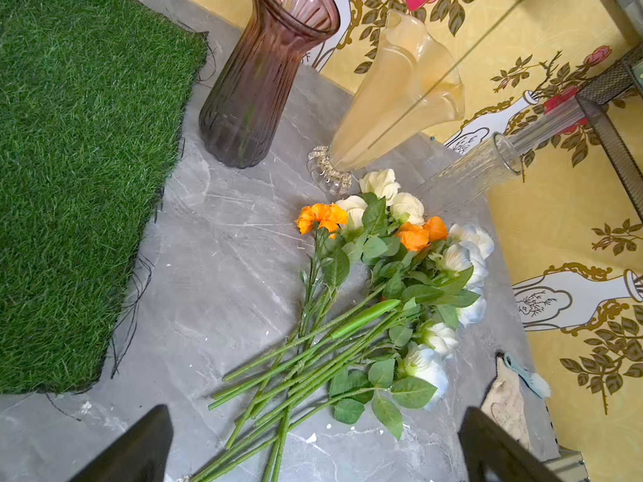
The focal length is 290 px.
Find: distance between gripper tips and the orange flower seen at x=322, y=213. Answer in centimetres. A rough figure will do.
The gap between the jaw tips and the orange flower seen at x=322, y=213 is about 35 centimetres.

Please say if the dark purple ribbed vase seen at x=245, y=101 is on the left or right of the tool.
In the photo, the dark purple ribbed vase seen at x=245, y=101 is found to the left of the gripper.

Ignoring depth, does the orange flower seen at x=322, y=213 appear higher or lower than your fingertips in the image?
In the image, the orange flower seen at x=322, y=213 appears higher than the fingertips.

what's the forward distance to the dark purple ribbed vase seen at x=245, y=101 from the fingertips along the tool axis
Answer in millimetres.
Along the tool axis, the dark purple ribbed vase seen at x=245, y=101 sits beyond the tool tip by 319 millimetres.

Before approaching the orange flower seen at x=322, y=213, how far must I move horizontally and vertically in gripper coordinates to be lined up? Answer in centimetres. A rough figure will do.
To center the orange flower seen at x=322, y=213 on the tool axis, the gripper moves 2 centimetres right and 5 centimetres down.

